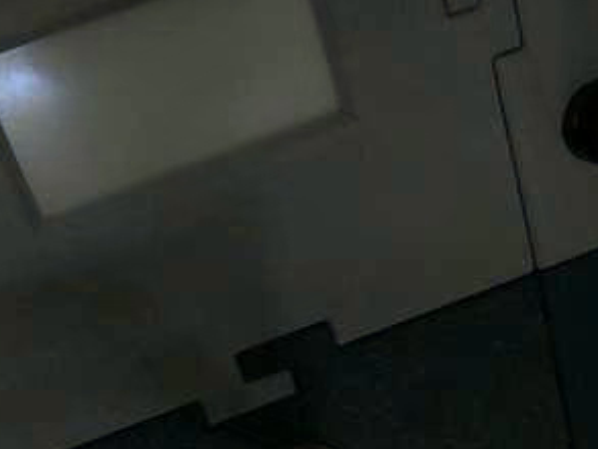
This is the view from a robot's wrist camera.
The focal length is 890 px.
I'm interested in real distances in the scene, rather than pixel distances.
Quick check: how far is pixel (186, 72) from pixel (121, 350)? Tell me briefly. roughly 43 millimetres
Does pixel (186, 72) sit beyond the 70 millimetres mark from the camera? Answer yes or no. yes
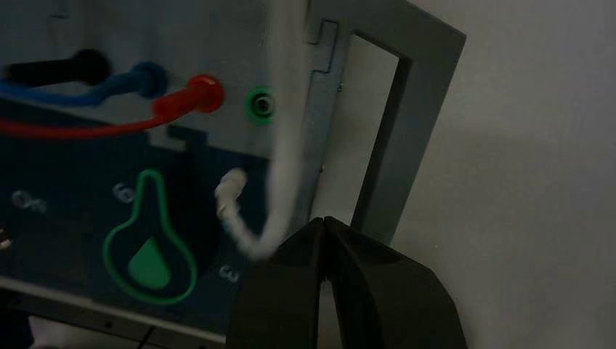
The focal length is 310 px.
Quick check: how far is the green knob @ (148, 251) from the green socket @ (260, 105)? Tell me briefly. roughly 74 millimetres
Does the green socket @ (260, 105) sit beyond the 180 millimetres mark from the camera? Answer yes or no. no
